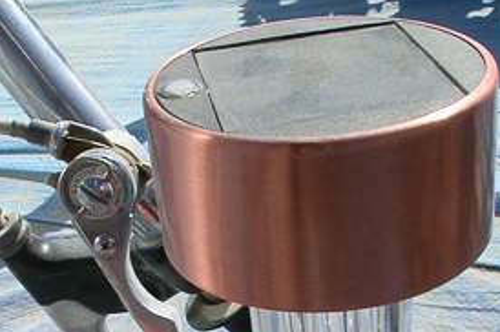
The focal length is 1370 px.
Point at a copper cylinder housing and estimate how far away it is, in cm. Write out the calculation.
Position in the image: (323, 161)
Opposite edges: (156, 179), (491, 143)
Size in pixels = √((491 - 156)² + (179 - 143)²) = 337 px
True size ≈ 7.5 cm
Depth = focal length × true size / size in pixels = 1370 × 7.5 / 337 = 30.5 cm
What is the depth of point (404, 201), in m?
0.30
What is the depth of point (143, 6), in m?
1.24
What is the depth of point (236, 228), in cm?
30.6
